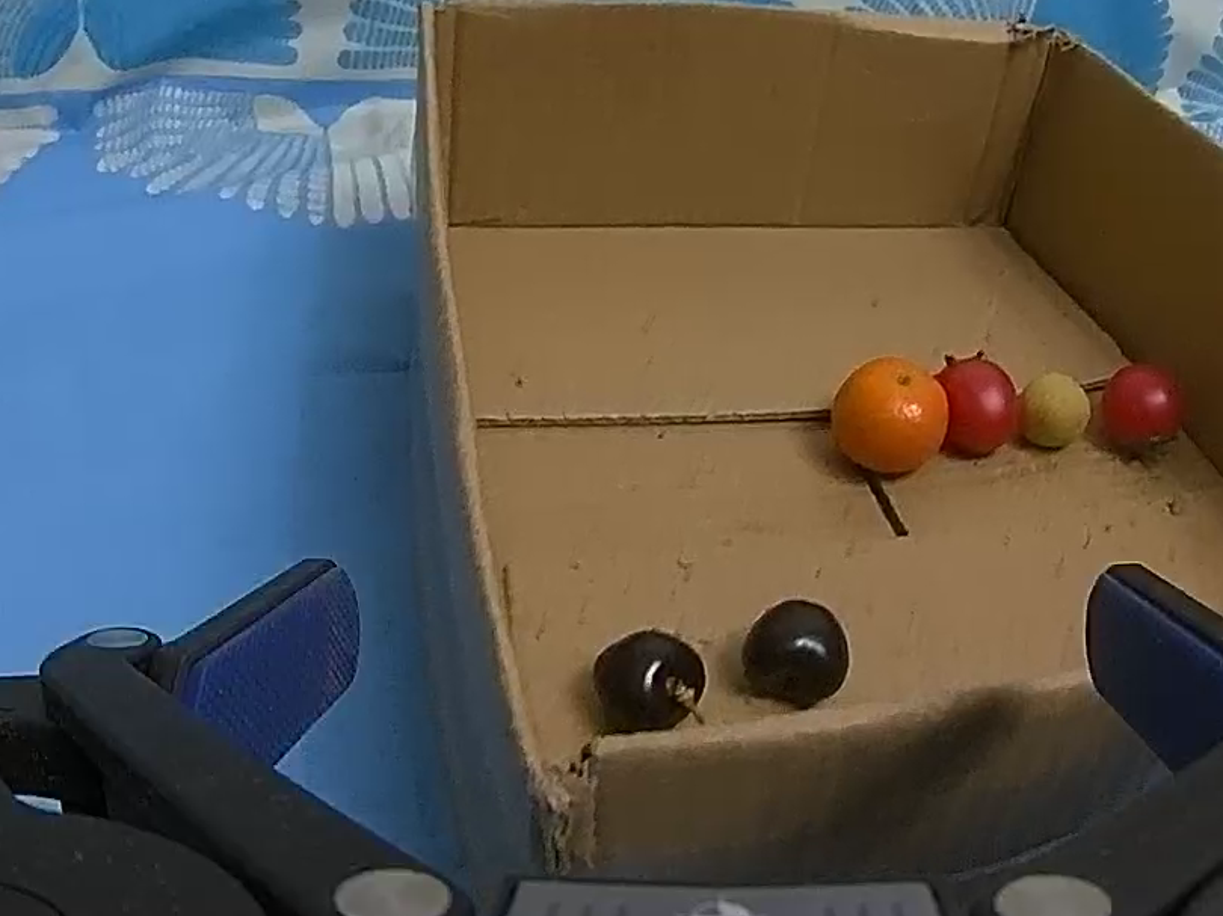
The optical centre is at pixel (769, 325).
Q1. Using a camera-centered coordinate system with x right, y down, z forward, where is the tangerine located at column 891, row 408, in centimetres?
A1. (5.3, 3.4, 36.7)

